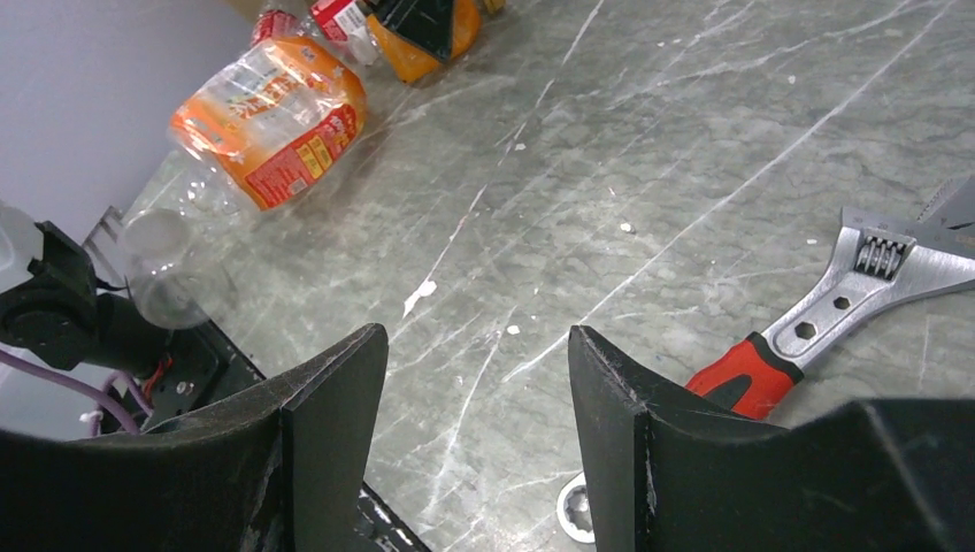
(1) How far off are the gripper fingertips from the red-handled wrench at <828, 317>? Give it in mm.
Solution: 180 millimeters
